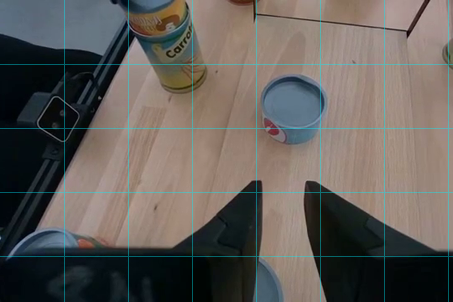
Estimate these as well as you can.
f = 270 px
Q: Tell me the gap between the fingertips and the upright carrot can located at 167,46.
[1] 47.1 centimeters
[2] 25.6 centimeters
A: [2] 25.6 centimeters
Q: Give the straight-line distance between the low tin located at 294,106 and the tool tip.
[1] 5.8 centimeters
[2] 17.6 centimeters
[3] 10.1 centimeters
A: [2] 17.6 centimeters
